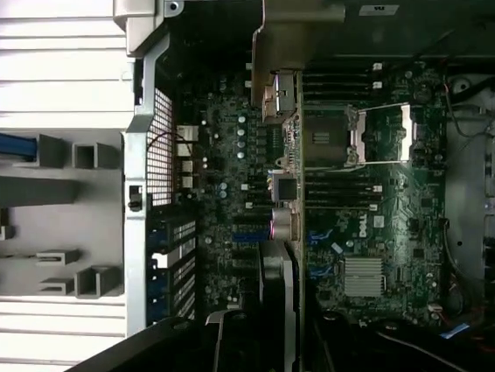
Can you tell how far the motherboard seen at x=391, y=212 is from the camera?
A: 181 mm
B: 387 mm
B
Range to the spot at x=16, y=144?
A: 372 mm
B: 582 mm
A
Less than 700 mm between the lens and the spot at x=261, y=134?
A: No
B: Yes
B
